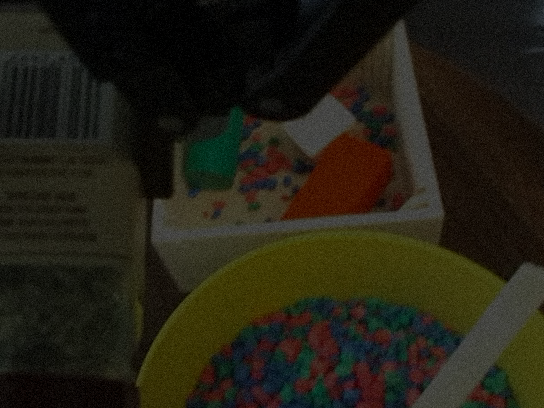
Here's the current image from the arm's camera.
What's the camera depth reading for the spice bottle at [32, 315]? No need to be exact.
~5 in.
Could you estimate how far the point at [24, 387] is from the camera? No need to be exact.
~5 in.
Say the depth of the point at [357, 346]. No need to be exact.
~11 in.
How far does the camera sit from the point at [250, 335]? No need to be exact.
~12 in.
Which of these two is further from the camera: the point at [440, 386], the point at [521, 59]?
The point at [521, 59].
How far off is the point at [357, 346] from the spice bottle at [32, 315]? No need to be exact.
~7 in.
